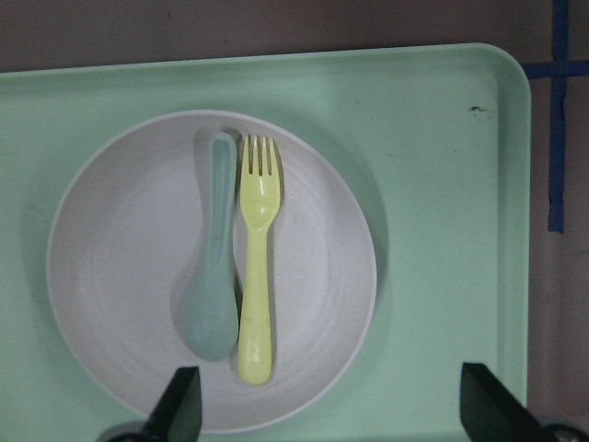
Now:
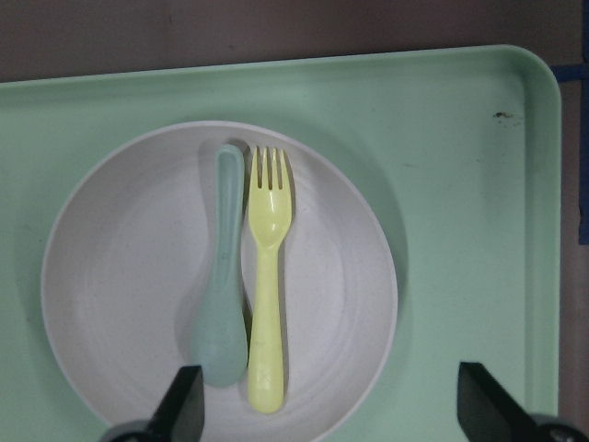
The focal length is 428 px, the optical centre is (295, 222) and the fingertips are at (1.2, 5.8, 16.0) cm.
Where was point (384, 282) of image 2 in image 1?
[365, 264]
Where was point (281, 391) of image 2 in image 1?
[269, 364]
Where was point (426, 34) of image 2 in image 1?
[408, 32]
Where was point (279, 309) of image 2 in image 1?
[268, 287]
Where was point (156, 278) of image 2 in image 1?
[154, 257]
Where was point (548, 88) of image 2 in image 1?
[519, 85]
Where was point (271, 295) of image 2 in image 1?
[261, 274]
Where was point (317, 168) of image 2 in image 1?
[304, 157]
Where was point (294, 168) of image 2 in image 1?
[282, 155]
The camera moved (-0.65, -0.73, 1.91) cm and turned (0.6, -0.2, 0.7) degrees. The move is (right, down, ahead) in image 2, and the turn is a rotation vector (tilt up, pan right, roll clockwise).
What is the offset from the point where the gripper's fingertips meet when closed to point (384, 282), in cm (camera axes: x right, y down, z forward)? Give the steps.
Same point in image 1: (365, 264)
Lens distortion: small
Without the rotation = (365, 264) rotated by (-0.6, 0.2, -0.7) degrees = (367, 268)
Disparity in x = 367 - 384 = -17 px
Pixels from centre = 367 - 295 = 72 px
Depth = (focal length × move right - pixels from centre × move ahead) / disparity = (428 × (-0.65) - 72 × 1.91) / (-17) = (-278.2 - 137.52) / (-17) = -415.72 / (-17) = 24.5 cm
Right of the camera = (x - centre x) × depth / focal length = (384 - 295) × 24.5 / 428 = 5.1 cm
Down from the camera = (y - centre y) × depth / focal length = (282 - 222) × 24.5 / 428 = 3.4 cm
From the fingertips = (right, down, depth) - fingertips = (5.1, 3.4, 24.5) - (1.2, 5.8, 16.0) = (3.9, -2.4, 8.5) cm
If I closed now, would that point be between the fingertips? no
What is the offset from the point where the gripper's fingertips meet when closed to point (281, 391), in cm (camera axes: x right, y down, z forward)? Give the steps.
Same point in image 1: (269, 364)
Lens distortion: small
Without the rotation = (269, 364) rotated by (-0.6, 0.2, -0.7) degrees = (272, 369)
Disparity in y = 369 - 391 = -22 px
Pixels from centre = 369 - 222 = 147 px
Depth = (focal length × move down - pixels from centre × move ahead) / disparity = (428 × (-0.73) - 147 × 1.91) / (-22) = (-312.44 - 280.77) / (-22) = -593.21 / (-22) = 27.0 cm
Right of the camera = (x - centre x) × depth / focal length = (281 - 295) × 27.0 / 428 = -0.9 cm
Down from the camera = (y - centre y) × depth / focal length = (391 - 222) × 27.0 / 428 = 10.7 cm
From the fingertips = (right, down, depth) - fingertips = (-0.9, 10.7, 27.0) - (1.2, 5.8, 16.0) = (-2.1, 4.9, 11.0) cm
If I closed now, would that point be between the fingertips? no
